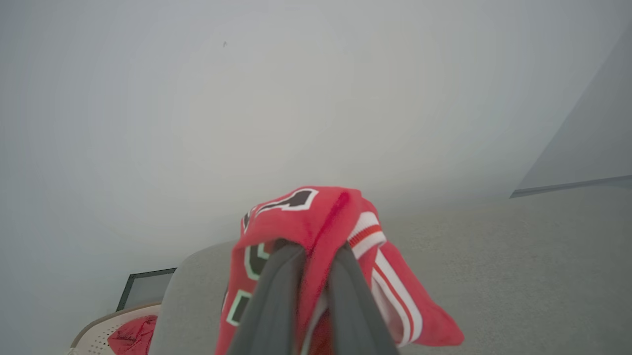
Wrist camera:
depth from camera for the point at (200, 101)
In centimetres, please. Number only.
42.4
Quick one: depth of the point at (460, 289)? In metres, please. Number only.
0.388
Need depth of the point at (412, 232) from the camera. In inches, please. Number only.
19.0
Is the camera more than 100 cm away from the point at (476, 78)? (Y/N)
N.
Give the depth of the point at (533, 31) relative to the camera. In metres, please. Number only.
0.402
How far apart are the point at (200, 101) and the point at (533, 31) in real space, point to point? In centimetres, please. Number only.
59.5
